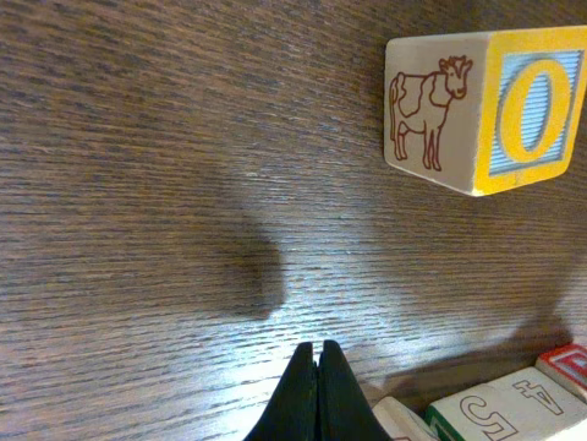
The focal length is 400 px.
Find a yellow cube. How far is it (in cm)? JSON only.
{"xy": [484, 96], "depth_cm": 7.1}
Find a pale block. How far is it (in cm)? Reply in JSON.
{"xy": [389, 412], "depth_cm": 13.2}
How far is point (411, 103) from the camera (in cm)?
8.8
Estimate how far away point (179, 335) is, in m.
0.094
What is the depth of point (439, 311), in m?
0.135
